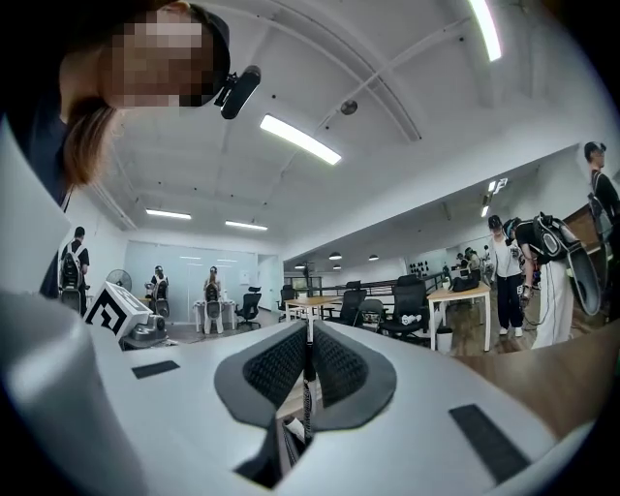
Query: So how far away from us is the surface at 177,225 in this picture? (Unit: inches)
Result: about 146.3 in
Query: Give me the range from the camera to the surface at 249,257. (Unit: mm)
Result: about 4874 mm
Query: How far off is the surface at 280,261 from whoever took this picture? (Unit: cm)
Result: about 551.8 cm
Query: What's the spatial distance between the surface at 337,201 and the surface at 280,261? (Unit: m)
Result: about 3.156 m
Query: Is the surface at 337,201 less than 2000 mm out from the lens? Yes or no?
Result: no
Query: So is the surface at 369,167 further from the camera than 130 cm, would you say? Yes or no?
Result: yes
